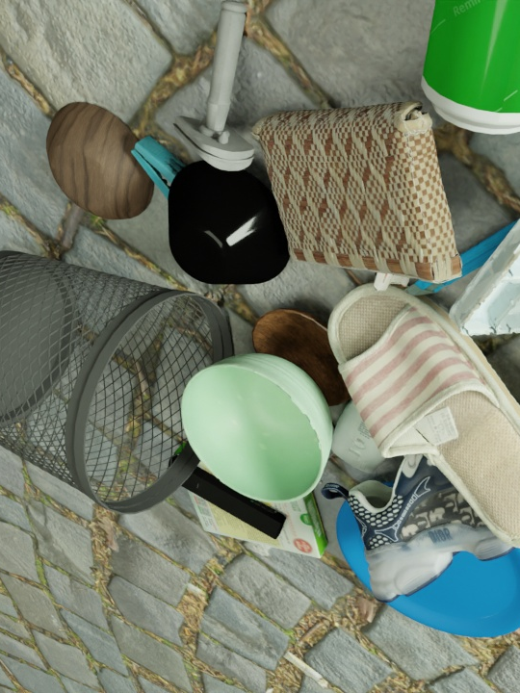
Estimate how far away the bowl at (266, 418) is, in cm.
83.3
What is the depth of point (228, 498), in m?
1.01
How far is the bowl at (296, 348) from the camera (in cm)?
83.9
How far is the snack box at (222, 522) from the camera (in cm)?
103.1
